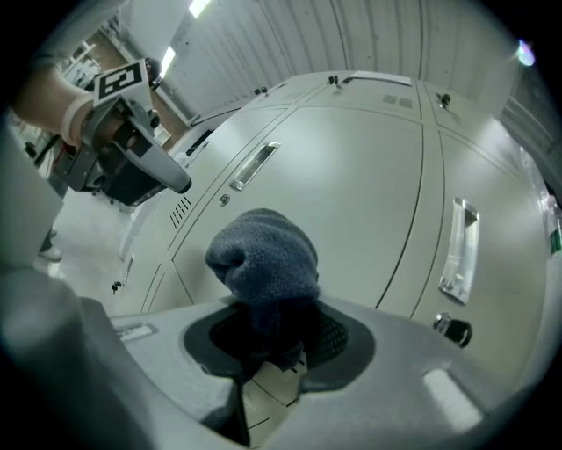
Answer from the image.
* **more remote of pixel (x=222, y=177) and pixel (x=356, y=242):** Pixel (x=222, y=177)
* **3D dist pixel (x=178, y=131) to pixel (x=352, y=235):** 571.2 cm
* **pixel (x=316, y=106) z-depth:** 23.4 cm
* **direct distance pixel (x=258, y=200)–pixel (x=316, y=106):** 26.5 cm
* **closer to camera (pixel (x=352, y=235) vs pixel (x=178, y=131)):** Pixel (x=352, y=235)
